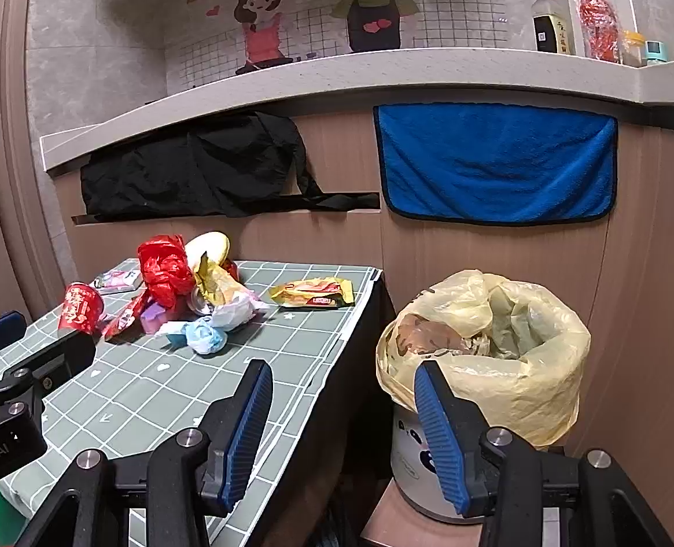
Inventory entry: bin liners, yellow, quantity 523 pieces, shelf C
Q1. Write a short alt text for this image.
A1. Robot grippers in front of a littered table and a lined bin.

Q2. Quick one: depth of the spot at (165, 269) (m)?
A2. approx. 0.436 m

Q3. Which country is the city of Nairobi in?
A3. Kenya

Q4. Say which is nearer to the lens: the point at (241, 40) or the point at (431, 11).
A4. the point at (431, 11)

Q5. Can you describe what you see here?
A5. A table with a checked cloth holds a pile of wrappers and other litter, next to a bin lined with a yellowish bag, with a black cloth and a blue towel hanging behind them.

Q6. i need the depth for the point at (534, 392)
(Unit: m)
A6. approx. 0.284 m

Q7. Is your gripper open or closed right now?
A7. It's open.

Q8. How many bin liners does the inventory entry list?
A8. The entry lists 523 pieces.

